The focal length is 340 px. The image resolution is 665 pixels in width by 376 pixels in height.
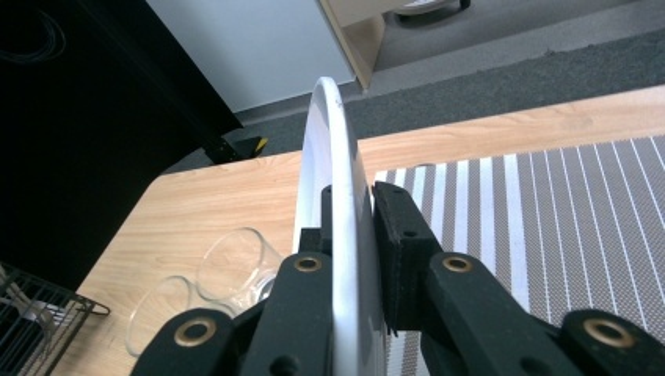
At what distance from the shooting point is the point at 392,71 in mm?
1634

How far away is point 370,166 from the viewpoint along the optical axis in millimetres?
419

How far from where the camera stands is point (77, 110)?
4.466 ft

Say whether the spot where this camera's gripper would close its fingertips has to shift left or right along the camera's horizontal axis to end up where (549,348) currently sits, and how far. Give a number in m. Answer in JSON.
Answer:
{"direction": "right", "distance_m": 0.024}

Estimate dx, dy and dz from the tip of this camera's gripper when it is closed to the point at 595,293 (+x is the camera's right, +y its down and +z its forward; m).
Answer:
(0.176, 0.065, 0.123)

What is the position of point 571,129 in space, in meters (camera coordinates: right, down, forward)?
(0.232, -0.057, 0.325)

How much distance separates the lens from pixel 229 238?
1.071 feet

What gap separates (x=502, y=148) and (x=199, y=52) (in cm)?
166.6

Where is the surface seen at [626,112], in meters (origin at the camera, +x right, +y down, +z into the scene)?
(0.272, -0.070, 0.310)

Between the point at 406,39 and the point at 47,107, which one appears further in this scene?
the point at 406,39

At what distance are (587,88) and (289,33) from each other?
1142 millimetres

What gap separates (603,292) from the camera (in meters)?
0.234

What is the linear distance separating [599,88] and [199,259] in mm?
1235

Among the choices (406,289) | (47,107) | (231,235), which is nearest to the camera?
(406,289)

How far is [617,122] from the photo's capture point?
30.8 centimetres

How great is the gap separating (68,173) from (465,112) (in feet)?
5.117

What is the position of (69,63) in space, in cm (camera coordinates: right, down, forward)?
(-102.7, -49.3, 132.6)

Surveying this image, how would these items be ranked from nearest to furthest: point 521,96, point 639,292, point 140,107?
point 639,292, point 521,96, point 140,107

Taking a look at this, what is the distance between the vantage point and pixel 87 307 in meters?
0.471

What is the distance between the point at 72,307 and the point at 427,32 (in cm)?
177.9

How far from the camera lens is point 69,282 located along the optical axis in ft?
4.427

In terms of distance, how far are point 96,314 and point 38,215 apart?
1.091 m

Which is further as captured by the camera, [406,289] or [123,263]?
[123,263]

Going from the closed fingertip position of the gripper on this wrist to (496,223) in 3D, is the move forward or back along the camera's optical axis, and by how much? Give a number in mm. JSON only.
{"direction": "forward", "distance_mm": 187}

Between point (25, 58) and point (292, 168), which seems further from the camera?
point (25, 58)

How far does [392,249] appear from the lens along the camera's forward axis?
7.9cm

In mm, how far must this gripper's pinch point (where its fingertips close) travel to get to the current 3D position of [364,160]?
323
